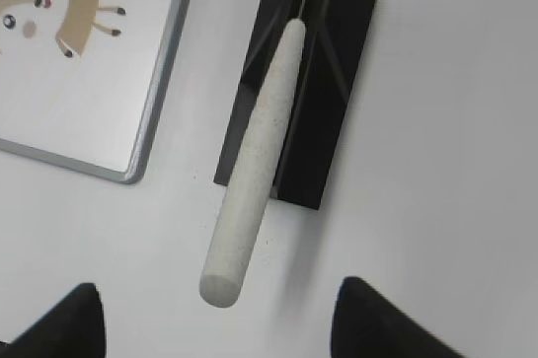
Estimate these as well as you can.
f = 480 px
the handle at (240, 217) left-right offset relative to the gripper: 1.1cm right.
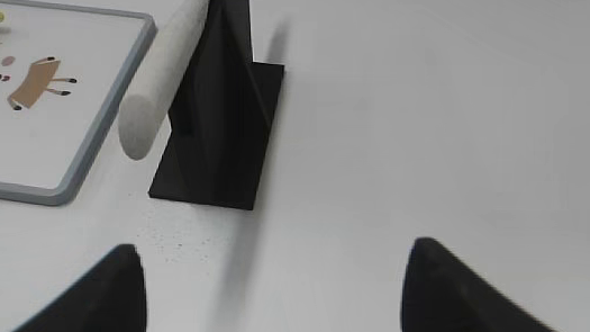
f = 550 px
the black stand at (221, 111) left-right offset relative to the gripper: 3.4cm left.
